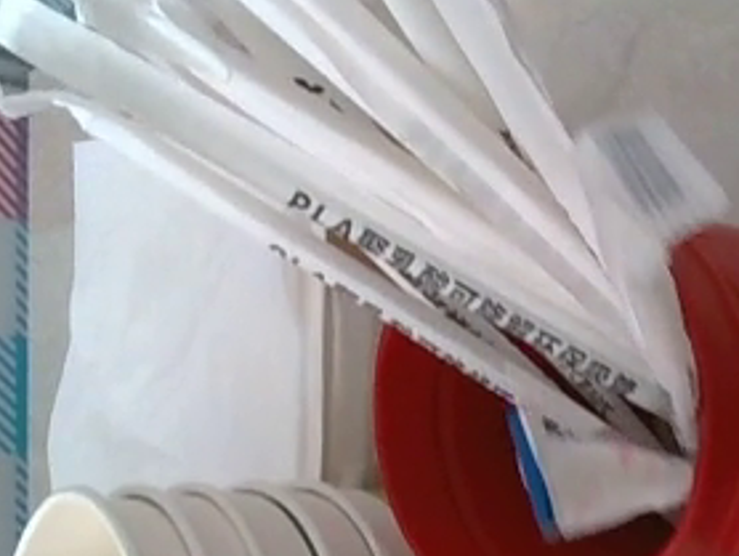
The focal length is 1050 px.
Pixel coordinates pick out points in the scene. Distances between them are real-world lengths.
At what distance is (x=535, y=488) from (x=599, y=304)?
5.8cm

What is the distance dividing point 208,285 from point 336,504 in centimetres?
17.5

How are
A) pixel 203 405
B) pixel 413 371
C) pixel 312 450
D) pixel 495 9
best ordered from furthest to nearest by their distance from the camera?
pixel 203 405, pixel 312 450, pixel 413 371, pixel 495 9

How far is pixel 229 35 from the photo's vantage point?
198 millimetres

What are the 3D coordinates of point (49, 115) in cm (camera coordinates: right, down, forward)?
(-21.2, -10.7, 76.1)

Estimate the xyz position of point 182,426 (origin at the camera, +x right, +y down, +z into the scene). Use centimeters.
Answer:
(-7.6, 6.2, 44.2)

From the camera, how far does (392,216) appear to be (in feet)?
0.696

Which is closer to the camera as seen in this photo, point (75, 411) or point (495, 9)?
point (495, 9)

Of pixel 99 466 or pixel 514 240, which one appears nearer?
pixel 514 240

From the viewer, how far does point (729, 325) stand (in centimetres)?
19.1

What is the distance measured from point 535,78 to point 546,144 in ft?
0.038

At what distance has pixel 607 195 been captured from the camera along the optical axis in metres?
0.100

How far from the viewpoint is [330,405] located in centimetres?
38.0

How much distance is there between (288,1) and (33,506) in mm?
688

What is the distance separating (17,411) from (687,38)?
2.077 ft

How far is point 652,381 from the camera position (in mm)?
233

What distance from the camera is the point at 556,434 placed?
231mm

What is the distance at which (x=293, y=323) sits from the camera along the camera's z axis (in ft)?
1.258

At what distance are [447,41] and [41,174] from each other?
63.9cm

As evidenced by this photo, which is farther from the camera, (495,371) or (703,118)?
(703,118)

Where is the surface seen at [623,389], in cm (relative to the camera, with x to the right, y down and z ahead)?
(5.9, 2.6, 23.6)

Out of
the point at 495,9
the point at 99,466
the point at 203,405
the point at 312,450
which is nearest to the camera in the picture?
the point at 495,9

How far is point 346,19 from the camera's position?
0.558 ft
